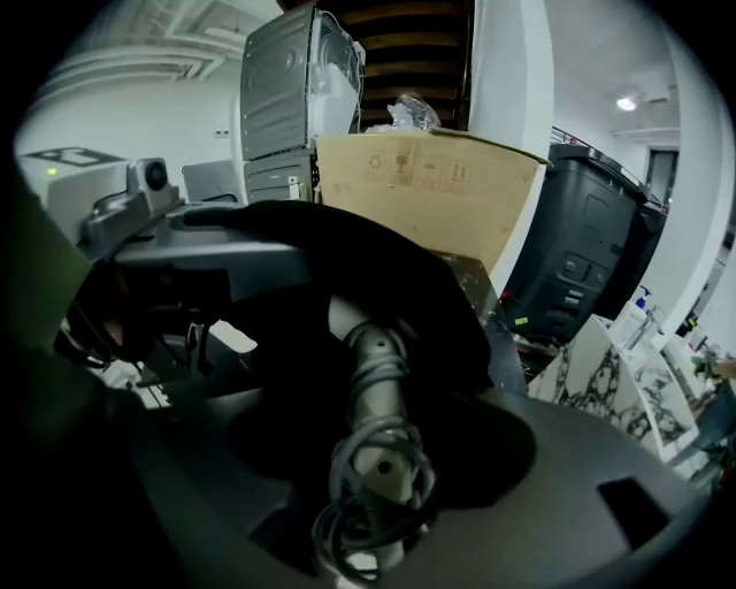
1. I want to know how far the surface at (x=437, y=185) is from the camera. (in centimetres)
~32.8 centimetres
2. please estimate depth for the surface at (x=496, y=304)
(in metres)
~0.253 metres
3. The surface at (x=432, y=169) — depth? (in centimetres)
~30.9 centimetres
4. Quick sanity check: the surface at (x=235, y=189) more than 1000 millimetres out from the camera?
yes
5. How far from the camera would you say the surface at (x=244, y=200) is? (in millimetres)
~1865 millimetres
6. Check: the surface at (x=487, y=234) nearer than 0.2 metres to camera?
no
